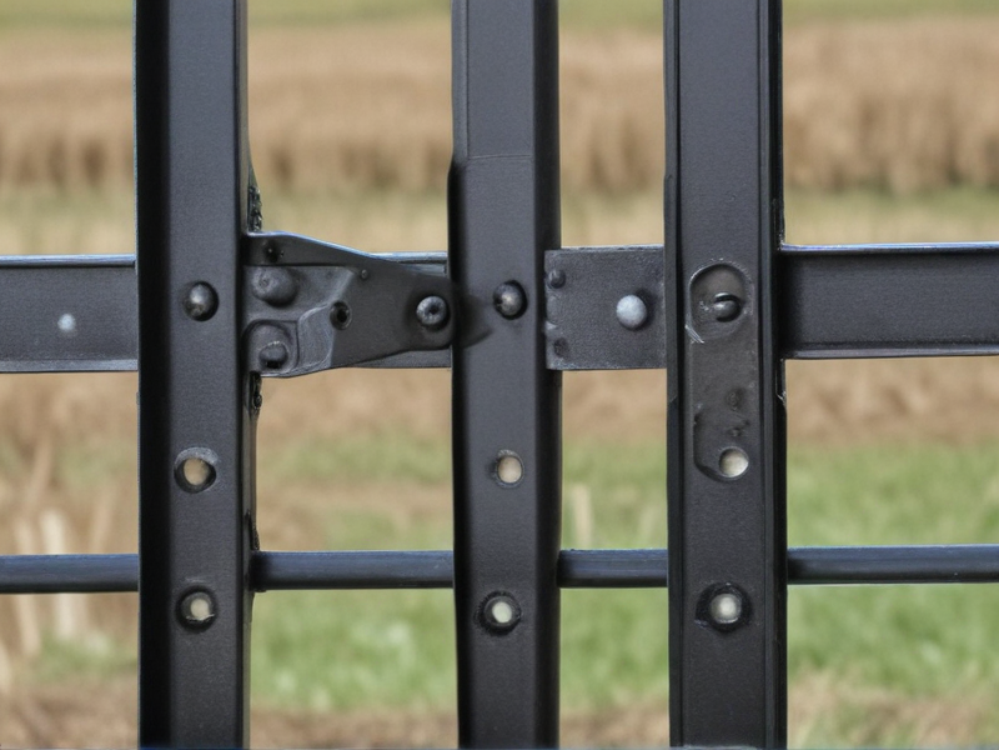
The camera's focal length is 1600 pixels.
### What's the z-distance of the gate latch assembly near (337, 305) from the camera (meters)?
Depth: 0.765 m.

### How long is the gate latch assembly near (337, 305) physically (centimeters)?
Around 10.0 cm, longest side.

